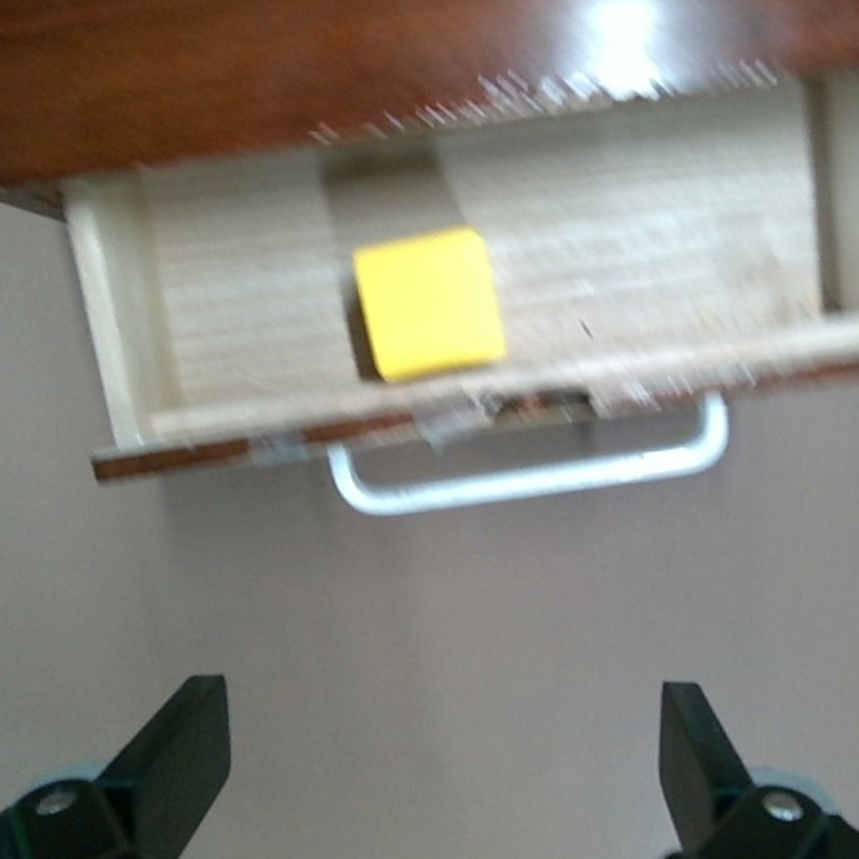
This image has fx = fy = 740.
**Question:** To place the block @ (427, 301) at the tray @ (648, 239), which direction across the image would it travel, left or right?
**Answer:** right

**Question:** Say whether the block @ (427, 301) appears up or down from the handle in the image.
**Answer:** up

**Question:** In the displayed image, does the handle lie down or up relative to the tray @ (648, 239)?
**Answer:** down

**Question:** Compared with 0.1 metres, is the block @ (427, 301) narrower?
**Answer:** yes

